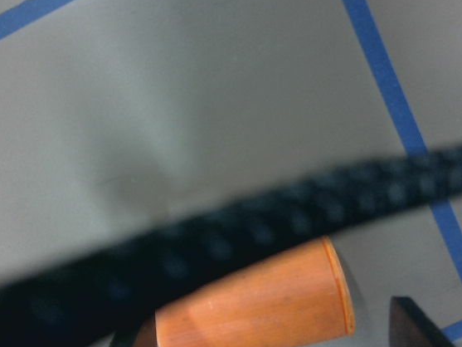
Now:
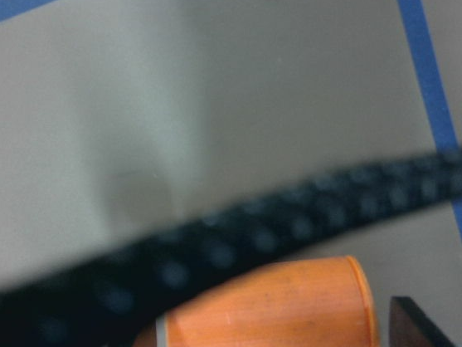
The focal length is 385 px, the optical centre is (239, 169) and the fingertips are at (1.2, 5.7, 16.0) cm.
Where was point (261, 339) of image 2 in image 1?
[243, 319]
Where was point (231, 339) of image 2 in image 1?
[214, 321]
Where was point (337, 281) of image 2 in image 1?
[308, 257]
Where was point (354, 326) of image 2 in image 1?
[327, 297]
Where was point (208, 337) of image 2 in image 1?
[193, 322]
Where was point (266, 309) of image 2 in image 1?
[245, 290]
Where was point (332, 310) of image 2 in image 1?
[305, 284]
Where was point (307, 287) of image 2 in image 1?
[280, 266]
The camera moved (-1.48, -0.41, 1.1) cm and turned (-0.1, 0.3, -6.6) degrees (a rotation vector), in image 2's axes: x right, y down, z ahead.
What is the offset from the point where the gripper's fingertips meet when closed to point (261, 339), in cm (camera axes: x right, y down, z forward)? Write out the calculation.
Match in image 1: (243, 319)
Lens distortion: small
Corrected for the turn = (243, 319) rotated by (0.1, -0.3, 6.6) degrees = (224, 318)
Parallax in x = 224 - 261 = -37 px
Pixels from centre = 224 - 239 = -15 px
Depth = (focal length · move right - pixels from centre · move ahead) / parallax = (385 · (-1.48) - (-15) · 1.1) / (-37) = (-569.8 - (-16.5)) / (-37) = -553.3 / (-37) = 15.0 cm
Right of the camera = (x - centre x) · depth / focal length = (261 - 239) · 15.0 / 385 = 0.9 cm
Down from the camera = (y - centre y) · depth / focal length = (339 - 169) · 15.0 / 385 = 6.6 cm
Offset = (right, down, depth) - fingertips = (0.9, 6.6, 15.0) - (1.2, 5.7, 16.0) = (-0.3, 0.9, -1.0) cm
Between the fingers? yes
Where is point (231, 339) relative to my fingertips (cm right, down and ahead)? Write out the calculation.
Match in image 1: (214, 321)
Lens distortion: small
Corrected for the turn = (214, 321) rotated by (0.1, -0.3, 6.6) degrees = (195, 316)
Parallax in x = 195 - 231 = -36 px
Pixels from centre = 195 - 239 = -44 px
Depth = (focal length · move right - pixels from centre · move ahead) / parallax = (385 · (-1.48) - (-44) · 1.1) / (-36) = (-569.8 - (-48.4)) / (-36) = -521.4 / (-36) = 14.5 cm
Right of the camera = (x - centre x) · depth / focal length = (231 - 239) · 14.5 / 385 = -0.3 cm
Down from the camera = (y - centre y) · depth / focal length = (339 - 169) · 14.5 / 385 = 6.4 cm
Offset = (right, down, depth) - fingertips = (-0.3, 6.4, 14.5) - (1.2, 5.7, 16.0) = (-1.5, 0.7, -1.5) cm
Between the fingers? yes
